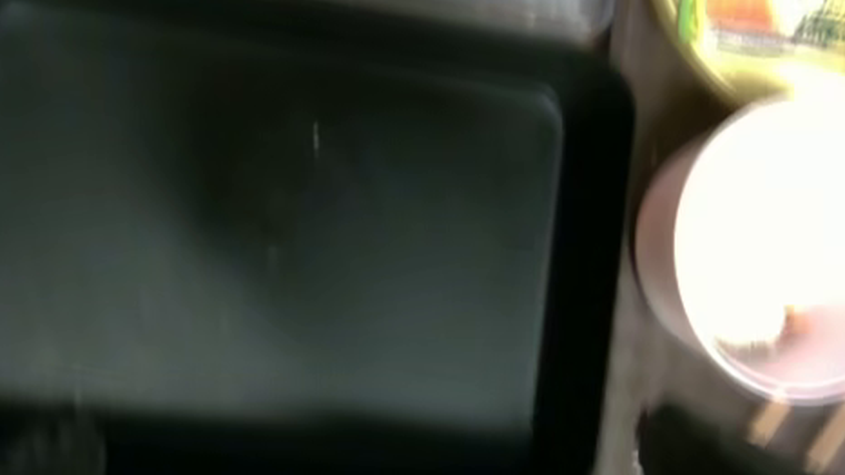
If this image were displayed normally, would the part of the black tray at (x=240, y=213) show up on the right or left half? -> left
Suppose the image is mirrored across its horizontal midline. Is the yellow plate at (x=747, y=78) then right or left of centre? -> right
